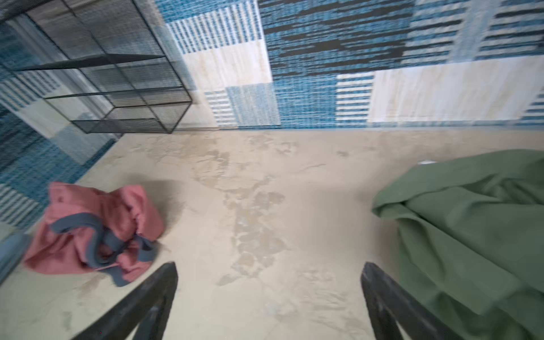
How far do you reckon pixel (105, 246) is from pixel (187, 77)?
A. 20.0 cm
B. 39.3 cm
C. 55.1 cm
D. 28.0 cm
Answer: B
How far do you reckon pixel (327, 45) is from pixel (388, 289)?
A. 94.5 cm
B. 61.1 cm
C. 39.5 cm
Answer: C
How far do you reckon pixel (393, 108) is from pixel (121, 40)?
A. 38.6 cm
B. 65.6 cm
Answer: B
Can you tell if pixel (77, 236) is more than 70 cm away from the camera?
A. No
B. Yes
Answer: A
Assess if pixel (187, 77) is at a larger distance from the camera than pixel (105, 246).
A. No
B. Yes
Answer: B
